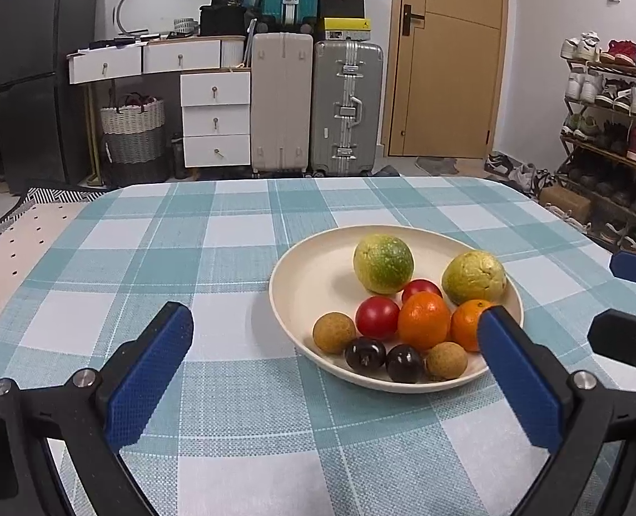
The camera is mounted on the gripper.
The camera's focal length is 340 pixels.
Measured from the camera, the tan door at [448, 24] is one thousand seven hundred seventy-three millimetres away.
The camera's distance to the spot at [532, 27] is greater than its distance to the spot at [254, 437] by one thousand four hundred twenty millimetres.
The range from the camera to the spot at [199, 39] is one thousand two hundred sixty-eight millimetres.
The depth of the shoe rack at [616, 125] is one thousand ninety-seven millimetres.
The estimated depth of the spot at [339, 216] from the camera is four hundred twelve millimetres.
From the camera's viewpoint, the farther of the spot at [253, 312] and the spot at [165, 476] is the spot at [253, 312].
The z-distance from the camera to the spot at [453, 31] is one thousand eight hundred two millimetres.
